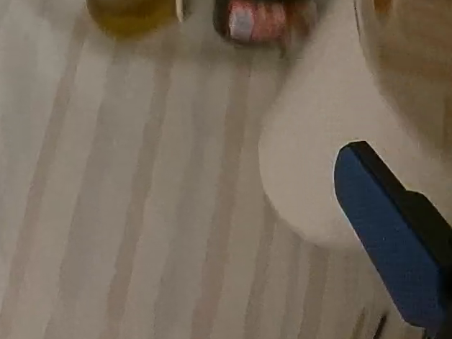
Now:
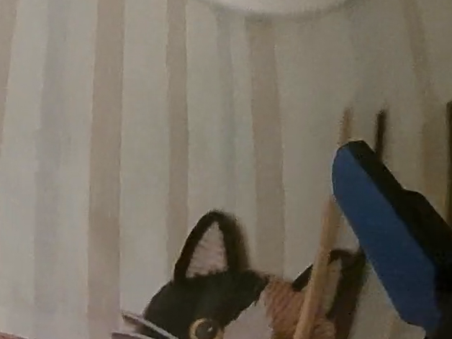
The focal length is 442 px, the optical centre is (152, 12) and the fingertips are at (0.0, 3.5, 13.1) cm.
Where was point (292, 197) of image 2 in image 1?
out of view
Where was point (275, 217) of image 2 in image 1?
out of view
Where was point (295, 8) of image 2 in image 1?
[346, 245]
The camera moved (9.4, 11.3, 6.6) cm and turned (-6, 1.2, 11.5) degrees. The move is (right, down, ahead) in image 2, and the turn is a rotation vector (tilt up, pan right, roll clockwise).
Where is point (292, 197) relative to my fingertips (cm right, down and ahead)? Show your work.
Same point in image 1: out of view, so can't triangulate
Estimated depth ≈ 19.6 cm
Right of the camera ≈ 6.9 cm
Down from the camera ≈ 9.1 cm
From the fingertips = (right, down, depth) - fingertips = (6.9, 9.1, 19.6) - (0.0, 3.5, 13.1) = (6.9, 5.6, 6.5) cm
Between the fingers? no
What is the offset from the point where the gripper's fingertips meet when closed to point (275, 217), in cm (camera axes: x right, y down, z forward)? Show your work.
Same point in image 1: out of view, so can't triangulate
Estimated depth ≈ 19.3 cm
Right of the camera ≈ 6.0 cm
Down from the camera ≈ 10.0 cm
From the fingertips = (right, down, depth) - fingertips = (6.0, 10.0, 19.3) - (0.0, 3.5, 13.1) = (6.0, 6.5, 6.2) cm
Between the fingers? no
